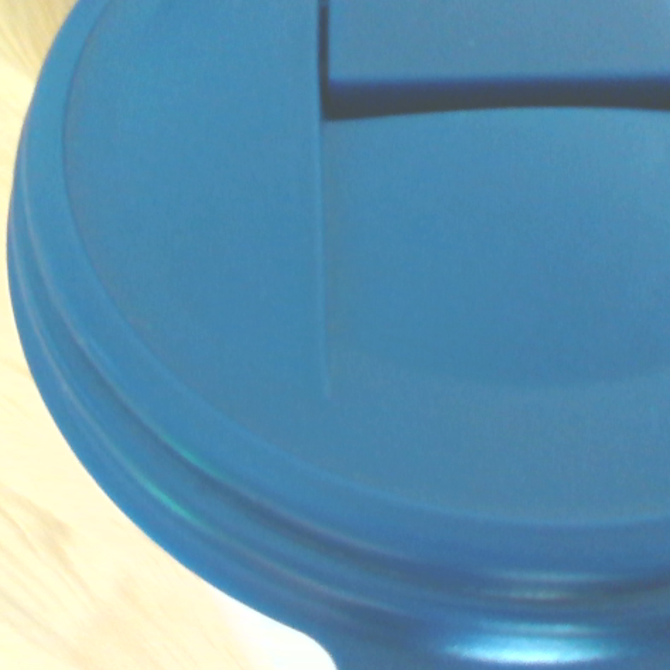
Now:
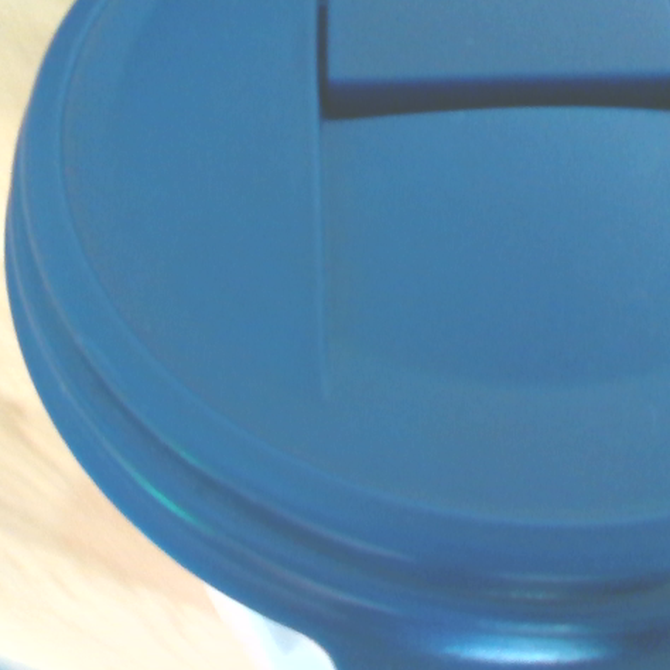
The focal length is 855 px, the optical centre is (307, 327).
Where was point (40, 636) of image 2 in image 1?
out of view
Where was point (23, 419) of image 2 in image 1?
[67, 539]
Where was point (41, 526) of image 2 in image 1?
[63, 650]
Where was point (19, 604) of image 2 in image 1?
out of view
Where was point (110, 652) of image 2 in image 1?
out of view
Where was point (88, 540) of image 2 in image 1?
out of view
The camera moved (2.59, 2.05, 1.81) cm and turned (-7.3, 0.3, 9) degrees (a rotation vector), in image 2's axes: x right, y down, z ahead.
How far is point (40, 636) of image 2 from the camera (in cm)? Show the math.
Same point in image 1: out of view, so can't triangulate
Depth by eye ~ 36.8 cm
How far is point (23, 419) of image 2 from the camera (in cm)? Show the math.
Same point in image 1: (67, 539)
Lens distortion: small
Corrected for the turn = (67, 539) rotated by (7.3, -0.3, -9) degrees = (95, 461)
Disparity in x = 95 - 23 = 72 px
Pixels from centre = 95 - 307 = -212 px
Depth = (focal length * move right - pixels from centre * move ahead) / disparity = (855 * 2.59 - (-212) * 1.81) / 72 = (2214.45 - (-383.72)) / 72 = 2598.17 / 72 = 36.1 cm
